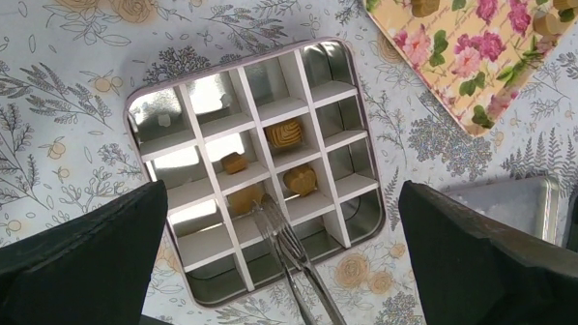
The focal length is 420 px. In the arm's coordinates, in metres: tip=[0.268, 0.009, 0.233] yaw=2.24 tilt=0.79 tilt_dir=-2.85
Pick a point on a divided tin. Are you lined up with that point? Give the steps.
Divided tin: pixel (333, 67)
Going straight down, the gripper lands at: (203, 128)
Offset right in the image ≈ 0.114 m
Offset up in the image ≈ 0.049 m
Image right, in the arm's axes = (cos(yaw), sin(yaw)) = (cos(2.24), sin(2.24)) = (-0.620, 0.784)
Image up, in the arm's axes = (-sin(yaw), cos(yaw)) = (-0.784, -0.620)
Move = offset right × image right + offset up × image up = 0.114 × (-0.620, 0.784) + 0.049 × (-0.784, -0.620) = (-0.109, 0.059) m
New position = tip + move = (0.268, 0.009) + (-0.109, 0.059) = (0.159, 0.068) m
Distance to move = √((-0.109)² + 0.059²) = 0.124 m
Lined up (within 0.02 m)? 0.124 ≥ 0.02, so no
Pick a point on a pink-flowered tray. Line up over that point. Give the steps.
Pink-flowered tray: pixel (497, 28)
Going straight down, the gripper lands at: (203, 128)
Offset right in the image ≈ 0.315 m
Offset up in the image ≈ 0.092 m
Image right, in the arm's axes = (cos(yaw), sin(yaw)) = (cos(2.24), sin(2.24)) = (-0.620, 0.784)
Image up, in the arm's axes = (-sin(yaw), cos(yaw)) = (-0.784, -0.620)
Move = offset right × image right + offset up × image up = 0.315 × (-0.620, 0.784) + 0.092 × (-0.784, -0.620) = (-0.267, 0.190) m
New position = tip + move = (0.268, 0.009) + (-0.267, 0.190) = (0.001, 0.199) m
Distance to move = √((-0.267)² + 0.190²) = 0.328 m
Lined up already (within 0.02 m)? 0.328 ≥ 0.02, so no
